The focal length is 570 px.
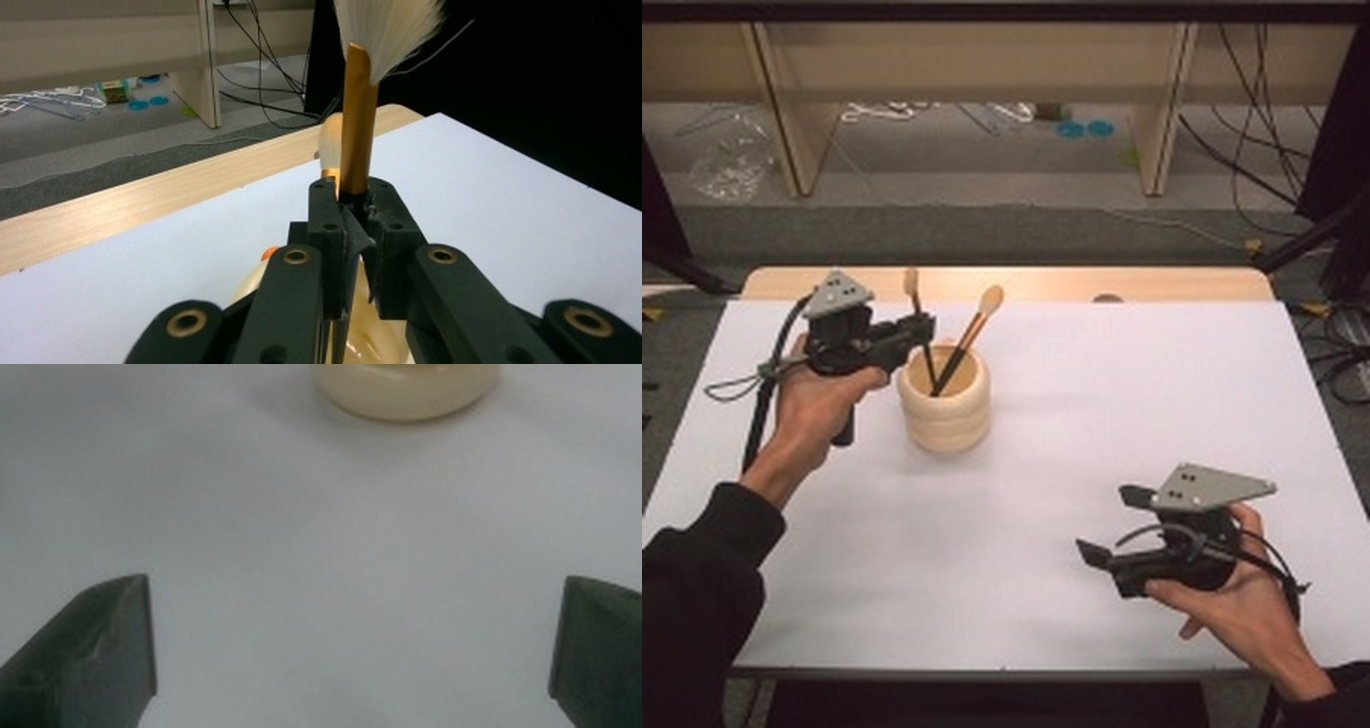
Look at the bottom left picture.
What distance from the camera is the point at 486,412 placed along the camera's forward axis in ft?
0.995

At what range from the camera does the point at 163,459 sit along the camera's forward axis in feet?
0.951

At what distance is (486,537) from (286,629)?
0.093m

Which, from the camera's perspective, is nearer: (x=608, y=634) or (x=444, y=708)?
(x=608, y=634)

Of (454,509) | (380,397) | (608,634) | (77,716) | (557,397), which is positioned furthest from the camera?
(557,397)

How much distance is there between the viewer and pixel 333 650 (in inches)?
8.15

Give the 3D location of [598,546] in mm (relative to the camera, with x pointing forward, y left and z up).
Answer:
(236, -113, 0)

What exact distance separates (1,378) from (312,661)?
0.286 metres

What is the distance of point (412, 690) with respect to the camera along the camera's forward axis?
195 millimetres

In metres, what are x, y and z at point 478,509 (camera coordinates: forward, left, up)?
(0.254, -0.069, 0.016)

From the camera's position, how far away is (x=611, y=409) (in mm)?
299

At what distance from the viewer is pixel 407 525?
24.9 centimetres

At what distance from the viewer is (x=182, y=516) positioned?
0.260m

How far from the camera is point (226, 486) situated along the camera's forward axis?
274 mm

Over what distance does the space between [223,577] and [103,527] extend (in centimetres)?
6.8

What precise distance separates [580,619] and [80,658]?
7.8 centimetres

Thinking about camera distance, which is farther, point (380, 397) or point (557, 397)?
point (557, 397)

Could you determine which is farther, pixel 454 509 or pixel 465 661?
pixel 454 509

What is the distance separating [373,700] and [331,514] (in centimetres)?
9.3

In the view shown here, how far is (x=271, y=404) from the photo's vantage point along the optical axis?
0.317m

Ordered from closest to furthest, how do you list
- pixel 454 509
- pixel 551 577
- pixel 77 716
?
1. pixel 77 716
2. pixel 551 577
3. pixel 454 509

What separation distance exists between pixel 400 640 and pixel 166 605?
9.2 centimetres

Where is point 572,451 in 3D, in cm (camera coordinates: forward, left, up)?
(27.8, -12.0, 4.5)
